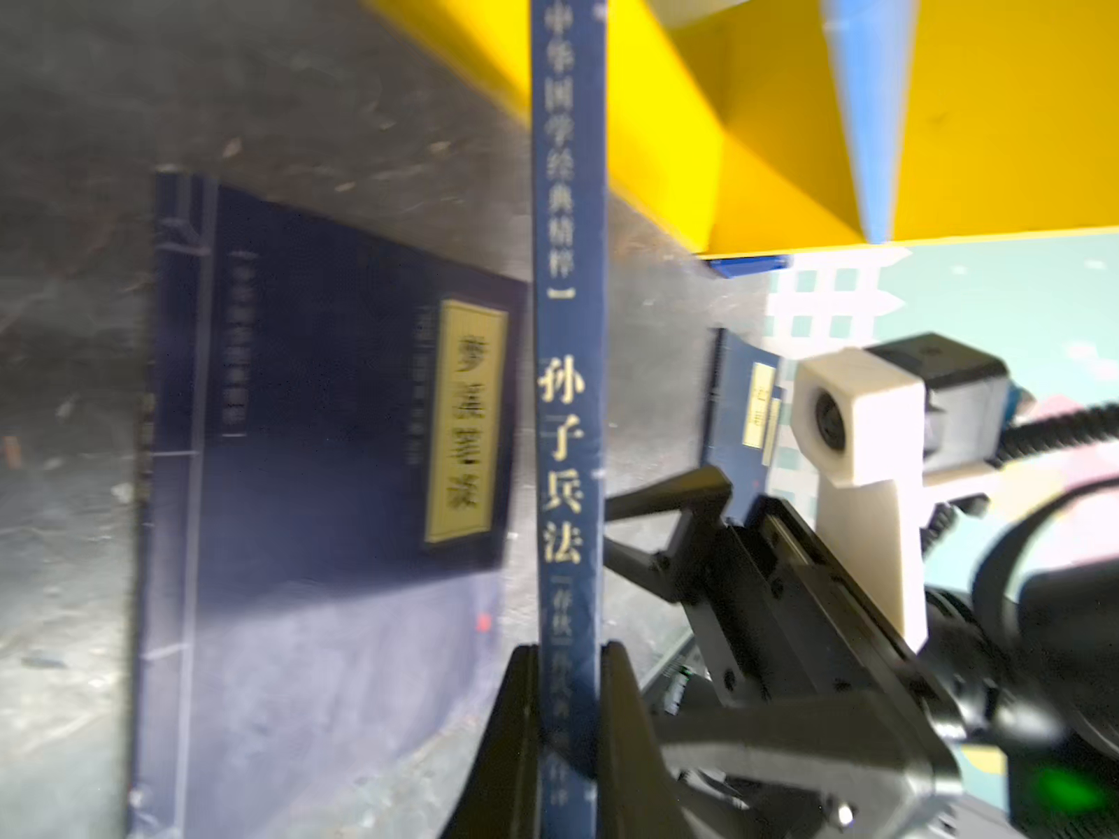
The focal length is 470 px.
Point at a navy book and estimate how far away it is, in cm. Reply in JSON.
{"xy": [327, 482], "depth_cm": 16.0}
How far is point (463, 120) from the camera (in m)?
0.196
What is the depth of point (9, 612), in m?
0.106
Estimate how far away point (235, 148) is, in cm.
13.1
